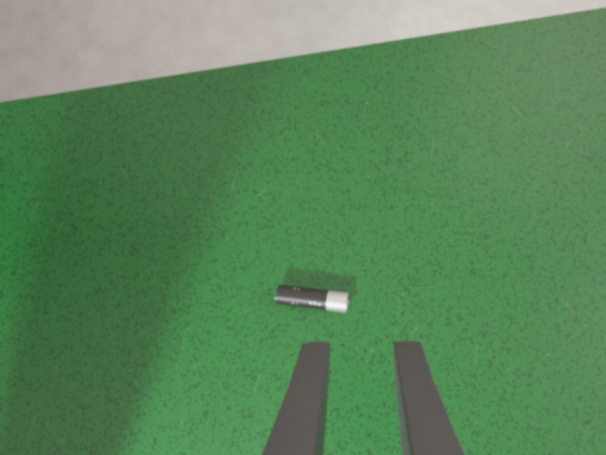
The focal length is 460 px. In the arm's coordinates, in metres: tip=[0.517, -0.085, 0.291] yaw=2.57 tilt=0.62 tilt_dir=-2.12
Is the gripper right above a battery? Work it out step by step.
Battery: pixel (311, 298)
Where the gripper would land if lowered vertically: (366, 351)
Offset right in the image ~ -0.049 m
Offset up in the image ~ 0.046 m
Image right, in the arm's axes = (cos(yaw), sin(yaw)) = (cos(2.57), sin(2.57)) = (-0.841, 0.541)
Image up, in the arm's axes = (-sin(yaw), cos(yaw)) = (-0.541, -0.841)
Move = offset right * image right + offset up * image up = -0.049 * (-0.841, 0.541) + 0.046 * (-0.541, -0.841) = (0.016, -0.065) m
Goal = tip + move = (0.517, -0.085) + (0.016, -0.065) = (0.533, -0.150) m
Distance to move = sqrt(0.016**2 + (-0.065)**2) = 0.067 m
Lined up (within 0.02 m)? 0.067 >= 0.02, so no
